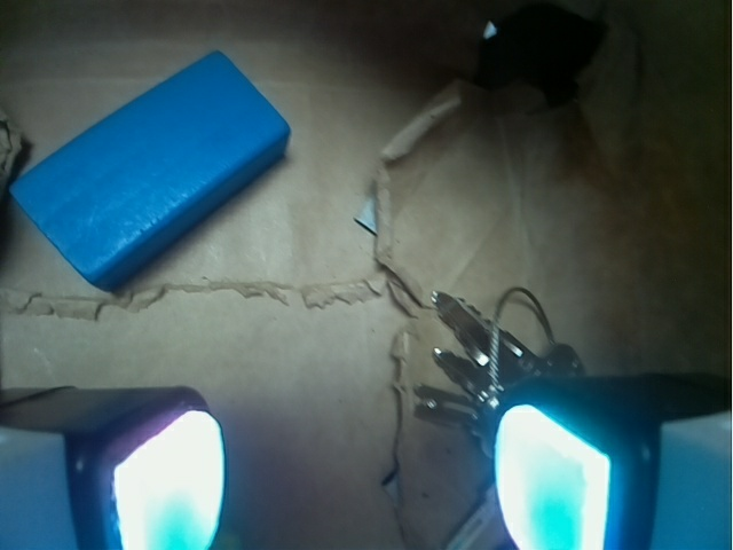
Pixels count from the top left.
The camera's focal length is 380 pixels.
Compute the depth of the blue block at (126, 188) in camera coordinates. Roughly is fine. About 3 inches.
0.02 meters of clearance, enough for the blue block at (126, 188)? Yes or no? No.
